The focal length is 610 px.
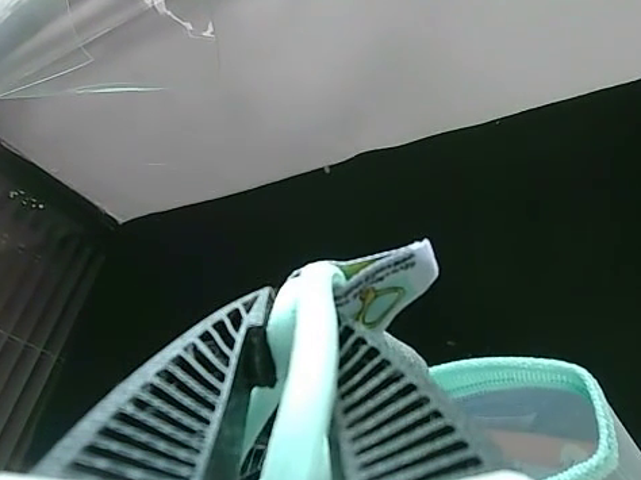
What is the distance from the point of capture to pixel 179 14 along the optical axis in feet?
1.508

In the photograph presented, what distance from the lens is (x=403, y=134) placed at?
57.0 centimetres

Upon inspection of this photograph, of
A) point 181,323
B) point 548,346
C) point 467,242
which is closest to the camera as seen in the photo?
point 548,346

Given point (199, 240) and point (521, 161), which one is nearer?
point (521, 161)

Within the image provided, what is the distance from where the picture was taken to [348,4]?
445mm

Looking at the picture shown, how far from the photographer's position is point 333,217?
0.595 m

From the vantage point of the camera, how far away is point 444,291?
1.573ft

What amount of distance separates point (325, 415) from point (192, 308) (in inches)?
22.27

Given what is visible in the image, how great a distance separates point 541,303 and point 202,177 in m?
0.407

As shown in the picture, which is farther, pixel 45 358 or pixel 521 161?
pixel 45 358

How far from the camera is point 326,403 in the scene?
104mm

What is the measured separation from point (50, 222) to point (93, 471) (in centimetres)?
73.5

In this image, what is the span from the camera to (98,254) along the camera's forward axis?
0.808 m

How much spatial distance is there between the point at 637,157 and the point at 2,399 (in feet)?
2.215

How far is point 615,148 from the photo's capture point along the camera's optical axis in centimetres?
45.4

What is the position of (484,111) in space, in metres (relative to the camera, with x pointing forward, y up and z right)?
(0.524, 0.111, 0.142)

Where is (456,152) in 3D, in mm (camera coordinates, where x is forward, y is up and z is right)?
(542, 79, 121)

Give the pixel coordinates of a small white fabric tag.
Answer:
[384,283]
